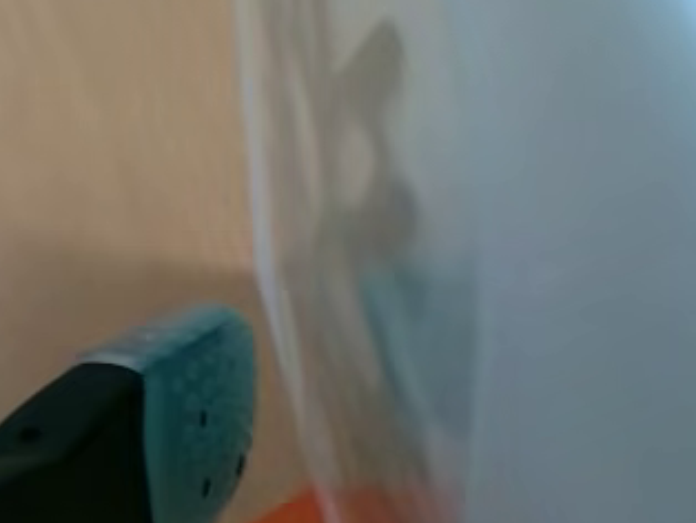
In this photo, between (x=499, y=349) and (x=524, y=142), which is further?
(x=524, y=142)

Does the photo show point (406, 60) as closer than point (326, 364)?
No

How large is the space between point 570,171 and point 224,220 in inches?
3.01

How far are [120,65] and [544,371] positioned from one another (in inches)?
5.10

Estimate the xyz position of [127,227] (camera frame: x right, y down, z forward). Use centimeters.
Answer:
(-4.9, -0.7, 19.7)

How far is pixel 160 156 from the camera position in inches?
8.14

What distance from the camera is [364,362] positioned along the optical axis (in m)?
0.168

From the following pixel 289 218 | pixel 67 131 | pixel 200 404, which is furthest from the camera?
pixel 67 131

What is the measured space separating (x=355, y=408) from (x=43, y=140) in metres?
0.102

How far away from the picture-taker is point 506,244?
0.175 metres

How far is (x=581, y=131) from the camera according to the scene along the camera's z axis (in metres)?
0.190

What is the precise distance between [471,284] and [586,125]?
0.160 ft

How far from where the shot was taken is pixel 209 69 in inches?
8.62

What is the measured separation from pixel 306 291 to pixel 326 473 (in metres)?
0.037

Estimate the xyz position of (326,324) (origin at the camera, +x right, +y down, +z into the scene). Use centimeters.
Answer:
(-0.4, 1.3, 17.1)

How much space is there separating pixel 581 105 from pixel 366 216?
0.055 meters

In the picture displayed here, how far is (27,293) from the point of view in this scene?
18.9 centimetres

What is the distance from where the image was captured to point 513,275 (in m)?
0.171

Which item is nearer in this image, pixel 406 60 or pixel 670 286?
pixel 670 286

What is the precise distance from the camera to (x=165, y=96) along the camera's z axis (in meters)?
0.215

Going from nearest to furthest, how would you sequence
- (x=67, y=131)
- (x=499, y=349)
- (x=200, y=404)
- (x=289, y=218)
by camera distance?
(x=200, y=404)
(x=499, y=349)
(x=289, y=218)
(x=67, y=131)

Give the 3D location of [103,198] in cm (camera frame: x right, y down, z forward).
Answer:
(-5.5, -1.4, 20.1)

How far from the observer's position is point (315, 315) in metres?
0.171
